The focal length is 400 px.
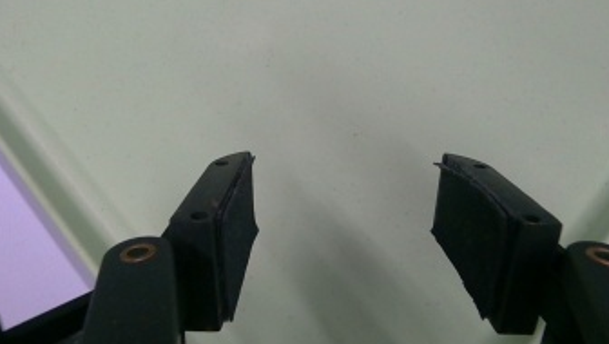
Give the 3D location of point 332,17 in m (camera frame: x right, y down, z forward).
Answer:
(0.012, -0.068, 0.172)

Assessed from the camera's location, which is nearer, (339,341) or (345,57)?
(339,341)

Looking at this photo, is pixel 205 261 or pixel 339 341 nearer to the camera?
pixel 205 261

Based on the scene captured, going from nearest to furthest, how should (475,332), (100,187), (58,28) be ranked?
(475,332) → (100,187) → (58,28)

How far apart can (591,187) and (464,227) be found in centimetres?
8.7

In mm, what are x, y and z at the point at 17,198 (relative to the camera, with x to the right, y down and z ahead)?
(-108, 10, 149)

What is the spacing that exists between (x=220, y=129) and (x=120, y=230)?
0.169 feet

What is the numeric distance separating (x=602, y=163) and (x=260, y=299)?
0.436 feet

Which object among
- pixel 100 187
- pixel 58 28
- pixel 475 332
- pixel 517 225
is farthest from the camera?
pixel 58 28

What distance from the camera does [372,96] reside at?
15.7cm

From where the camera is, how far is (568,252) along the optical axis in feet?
0.22

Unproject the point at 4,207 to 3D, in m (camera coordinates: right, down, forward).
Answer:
(-0.112, 0.013, 0.148)

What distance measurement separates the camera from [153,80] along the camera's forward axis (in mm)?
163

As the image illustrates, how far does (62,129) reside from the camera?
157 millimetres

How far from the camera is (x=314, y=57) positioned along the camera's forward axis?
16.5 cm

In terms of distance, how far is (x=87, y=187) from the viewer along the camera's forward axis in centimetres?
14.7

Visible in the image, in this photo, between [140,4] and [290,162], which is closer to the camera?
[290,162]

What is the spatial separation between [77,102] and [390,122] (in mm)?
127

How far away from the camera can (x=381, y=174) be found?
14.5 cm

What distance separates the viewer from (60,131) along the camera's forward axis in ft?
0.51

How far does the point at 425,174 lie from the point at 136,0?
14.9cm

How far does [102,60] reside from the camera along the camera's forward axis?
6.61 inches

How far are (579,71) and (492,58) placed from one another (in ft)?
0.11
